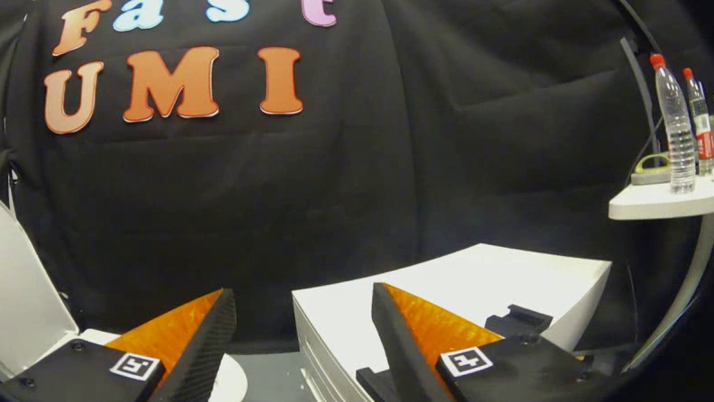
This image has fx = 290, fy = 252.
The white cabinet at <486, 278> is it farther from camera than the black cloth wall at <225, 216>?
no
